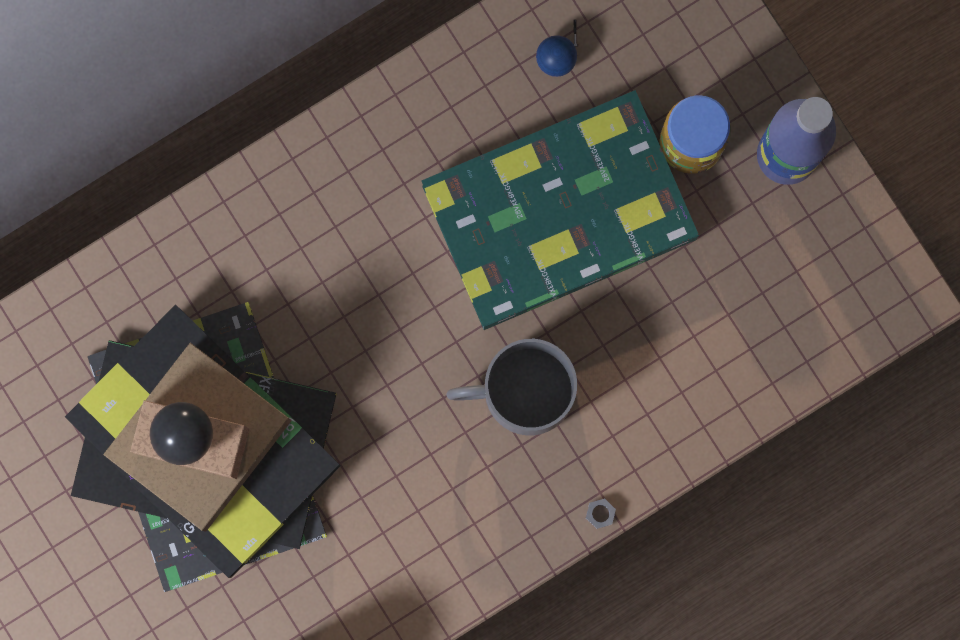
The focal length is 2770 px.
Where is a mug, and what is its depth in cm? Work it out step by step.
Location: (526, 387)
Edges: (498, 421), (540, 340)
Span in the image = √((540 - 498)² + (421 - 340)²) = 91 px
Physical span ≈ 9.2 cm
Depth = focal length × physical span / span in the image = 2770 × 9.2 / 91 = 280.0 cm
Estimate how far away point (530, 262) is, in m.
2.647
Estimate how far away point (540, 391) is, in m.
2.667
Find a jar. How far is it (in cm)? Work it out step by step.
Location: (695, 134)
Edges: (666, 120), (723, 148)
Span in the image = √((723 - 666)² + (148 - 120)²) = 64 px
Physical span ≈ 6.0 cm
Depth = focal length × physical span / span in the image = 2770 × 6.0 / 64 = 259.7 cm
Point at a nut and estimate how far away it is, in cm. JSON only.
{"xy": [607, 506], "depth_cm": 264.6}
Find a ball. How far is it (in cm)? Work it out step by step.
Location: (556, 56)
Edges: (542, 41), (570, 70)
Span in the image = √((570 - 542)² + (70 - 41)²) = 40 px
Physical span ≈ 3.9 cm
Depth = focal length × physical span / span in the image = 2770 × 3.9 / 40 = 270.1 cm
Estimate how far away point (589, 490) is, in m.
2.662
